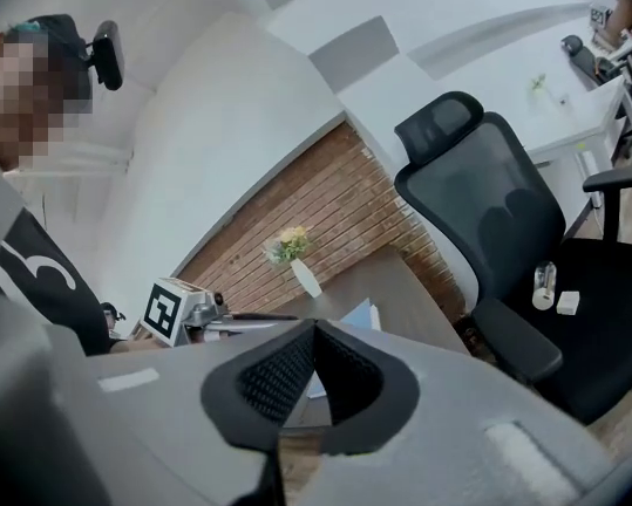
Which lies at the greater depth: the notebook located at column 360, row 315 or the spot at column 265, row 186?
the spot at column 265, row 186

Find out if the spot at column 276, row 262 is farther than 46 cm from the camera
yes

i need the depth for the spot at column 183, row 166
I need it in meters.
around 0.976 m

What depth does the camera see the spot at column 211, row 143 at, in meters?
around 0.881 m

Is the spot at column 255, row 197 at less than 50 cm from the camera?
no

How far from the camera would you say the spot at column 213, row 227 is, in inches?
around 40.6 in

